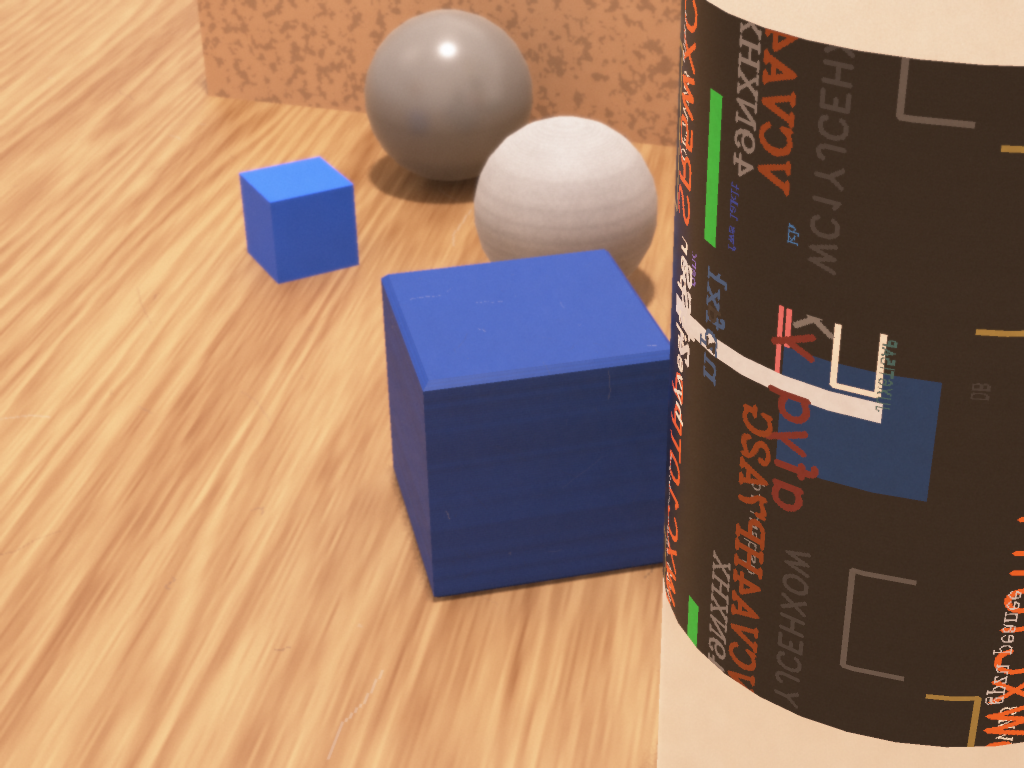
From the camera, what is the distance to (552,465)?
10.01 inches

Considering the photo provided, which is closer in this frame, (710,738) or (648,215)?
(710,738)

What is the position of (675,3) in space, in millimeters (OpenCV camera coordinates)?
(42, -98, 417)

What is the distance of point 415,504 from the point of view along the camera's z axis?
0.885 feet

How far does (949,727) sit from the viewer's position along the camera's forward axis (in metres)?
0.171

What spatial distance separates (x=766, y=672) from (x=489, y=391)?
80 mm

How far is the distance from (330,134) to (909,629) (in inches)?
12.29

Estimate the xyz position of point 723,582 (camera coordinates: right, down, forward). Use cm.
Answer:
(2.3, 2.2, 17.8)

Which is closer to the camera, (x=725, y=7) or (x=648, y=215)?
(x=725, y=7)

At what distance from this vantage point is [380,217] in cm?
39.8

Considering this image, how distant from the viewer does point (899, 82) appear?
0.140m

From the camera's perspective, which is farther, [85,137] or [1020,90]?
[85,137]

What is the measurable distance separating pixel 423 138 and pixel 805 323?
0.250 meters

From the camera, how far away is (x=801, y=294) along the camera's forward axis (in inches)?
6.08

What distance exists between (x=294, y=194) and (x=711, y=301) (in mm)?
209

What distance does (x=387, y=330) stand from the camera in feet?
0.909

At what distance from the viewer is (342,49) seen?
1.496ft
